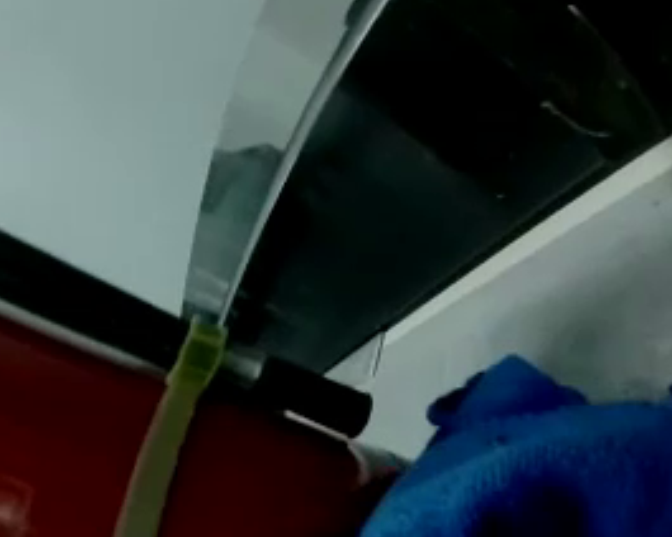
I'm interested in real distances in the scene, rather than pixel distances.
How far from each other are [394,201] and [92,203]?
0.32 meters

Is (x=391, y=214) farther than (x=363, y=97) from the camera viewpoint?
Yes

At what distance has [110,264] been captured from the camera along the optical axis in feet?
1.58

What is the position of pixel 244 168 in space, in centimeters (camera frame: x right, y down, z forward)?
(-7.2, -8.0, 31.5)

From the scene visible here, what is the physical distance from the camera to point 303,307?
42.3cm

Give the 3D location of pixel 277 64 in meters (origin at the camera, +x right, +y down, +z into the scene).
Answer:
(-0.038, -0.129, 0.243)

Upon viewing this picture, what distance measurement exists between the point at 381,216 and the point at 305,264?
9.9cm

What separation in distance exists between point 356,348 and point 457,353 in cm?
21.9

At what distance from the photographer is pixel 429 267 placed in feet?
1.04

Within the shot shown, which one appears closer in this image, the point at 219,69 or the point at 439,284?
the point at 219,69

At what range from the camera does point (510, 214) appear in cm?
24.9

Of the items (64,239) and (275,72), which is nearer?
(275,72)

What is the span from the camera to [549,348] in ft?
0.60

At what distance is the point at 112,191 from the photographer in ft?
1.23

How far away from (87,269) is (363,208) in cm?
42.6

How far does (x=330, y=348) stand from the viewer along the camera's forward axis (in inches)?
18.87

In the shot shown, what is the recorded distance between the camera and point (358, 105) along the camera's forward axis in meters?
0.23

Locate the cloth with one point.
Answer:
[536,500]
